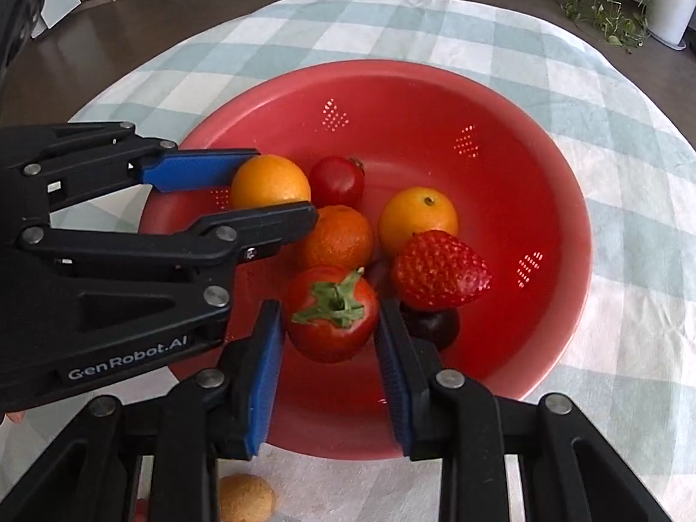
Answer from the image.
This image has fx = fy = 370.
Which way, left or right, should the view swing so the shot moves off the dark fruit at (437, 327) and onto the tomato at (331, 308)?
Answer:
left
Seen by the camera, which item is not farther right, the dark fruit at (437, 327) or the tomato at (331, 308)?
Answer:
the tomato
